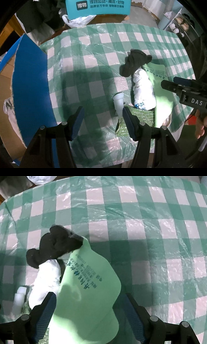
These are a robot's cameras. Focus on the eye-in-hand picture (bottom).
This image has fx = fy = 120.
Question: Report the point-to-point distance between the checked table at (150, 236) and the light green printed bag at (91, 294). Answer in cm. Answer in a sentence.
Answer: distance from the checked table at (150, 236) to the light green printed bag at (91, 294) is roughly 12.8 cm

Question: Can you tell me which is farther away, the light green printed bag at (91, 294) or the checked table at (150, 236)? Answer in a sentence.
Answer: Of the light green printed bag at (91, 294) and the checked table at (150, 236), the one farther from the camera is the checked table.

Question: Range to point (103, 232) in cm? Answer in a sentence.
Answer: The scene depth at point (103, 232) is 18.3 cm.

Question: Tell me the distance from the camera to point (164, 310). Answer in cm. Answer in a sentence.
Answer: The distance between the lens and point (164, 310) is 15.2 cm.

